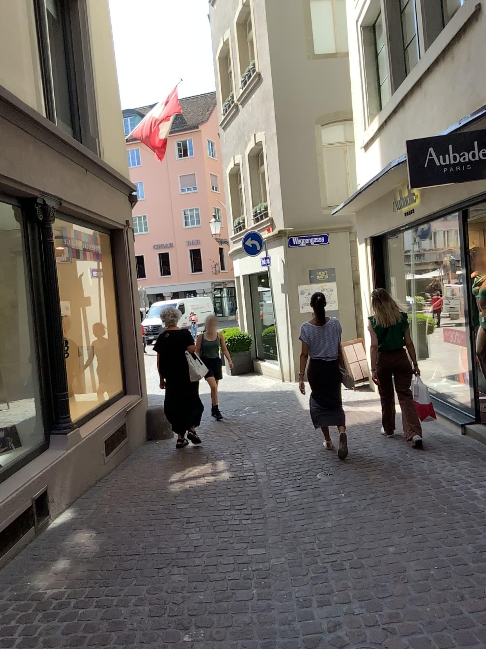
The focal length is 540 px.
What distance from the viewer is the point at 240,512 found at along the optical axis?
4016 millimetres

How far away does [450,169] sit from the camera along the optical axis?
4.12m

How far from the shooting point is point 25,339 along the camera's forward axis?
4496 mm

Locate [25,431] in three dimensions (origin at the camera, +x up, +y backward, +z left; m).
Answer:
(-0.90, -4.46, 1.81)

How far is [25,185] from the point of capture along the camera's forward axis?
393cm

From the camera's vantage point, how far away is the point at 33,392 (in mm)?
4527

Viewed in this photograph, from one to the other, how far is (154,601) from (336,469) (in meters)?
2.44

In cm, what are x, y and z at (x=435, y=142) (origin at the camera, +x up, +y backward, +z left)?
(138, -412, -147)

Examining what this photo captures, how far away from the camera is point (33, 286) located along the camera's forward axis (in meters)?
4.45

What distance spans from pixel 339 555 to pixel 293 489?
130cm

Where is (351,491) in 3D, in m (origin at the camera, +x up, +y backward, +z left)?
(-1.32, -4.21, -0.84)

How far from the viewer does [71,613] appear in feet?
8.93

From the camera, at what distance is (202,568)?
3.13 metres

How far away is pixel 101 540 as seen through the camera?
3.62 metres

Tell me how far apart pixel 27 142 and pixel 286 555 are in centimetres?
344

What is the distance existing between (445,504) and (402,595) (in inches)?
49.0
